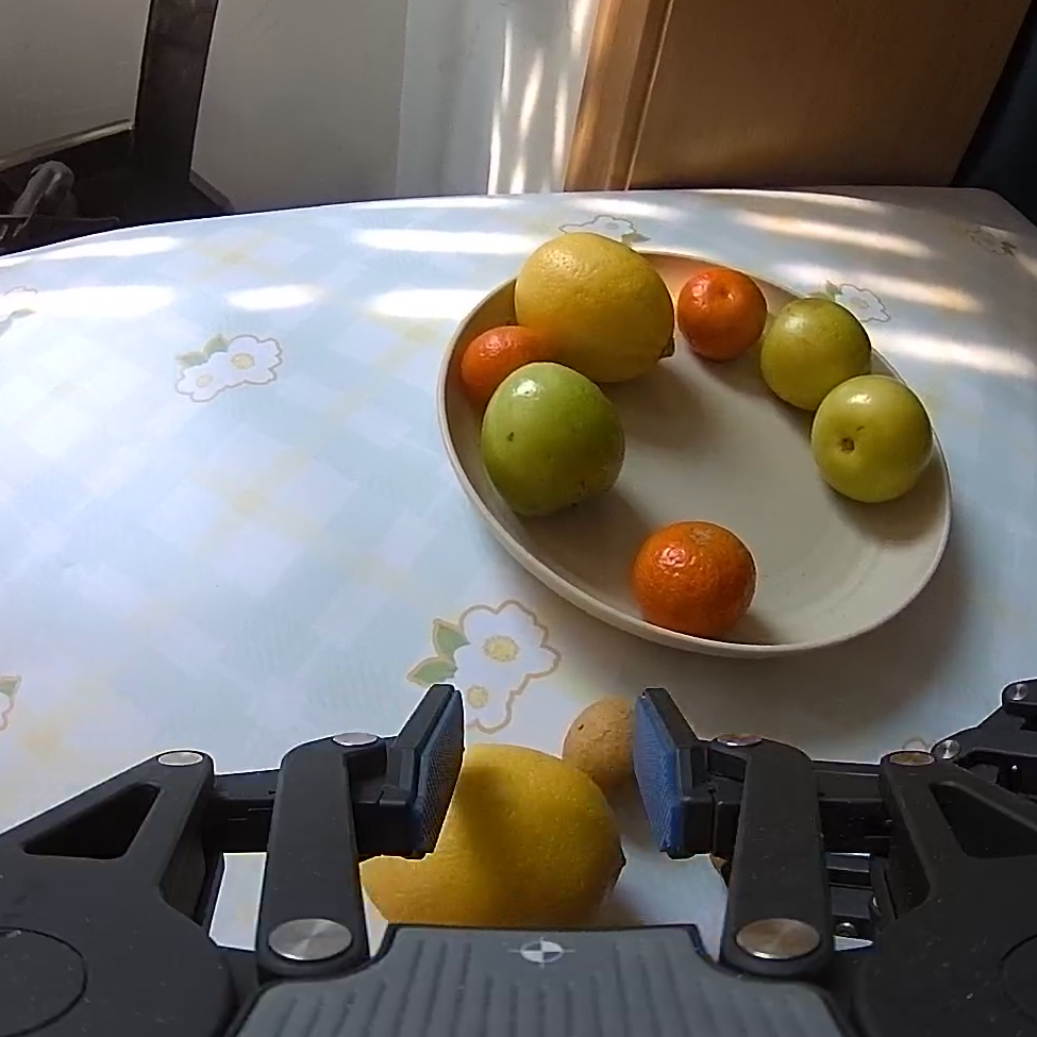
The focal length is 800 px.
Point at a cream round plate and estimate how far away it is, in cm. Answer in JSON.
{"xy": [715, 447], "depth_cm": 30.4}
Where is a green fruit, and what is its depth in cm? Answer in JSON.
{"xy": [549, 428], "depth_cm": 24.2}
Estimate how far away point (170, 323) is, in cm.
31.1
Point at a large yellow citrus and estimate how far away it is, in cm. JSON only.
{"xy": [590, 294], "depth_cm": 27.6}
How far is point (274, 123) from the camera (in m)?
0.90
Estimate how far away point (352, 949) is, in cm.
5.7
